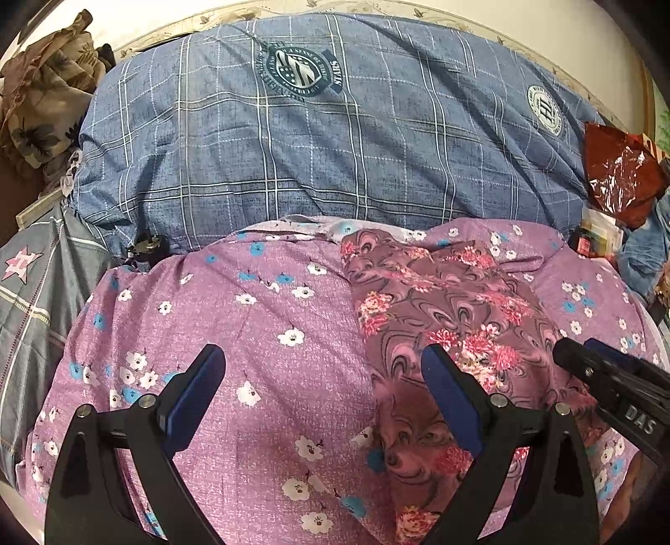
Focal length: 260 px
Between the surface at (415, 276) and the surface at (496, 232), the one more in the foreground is the surface at (415, 276).
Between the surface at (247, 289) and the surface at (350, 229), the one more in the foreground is the surface at (247, 289).
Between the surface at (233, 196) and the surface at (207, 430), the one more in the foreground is the surface at (207, 430).
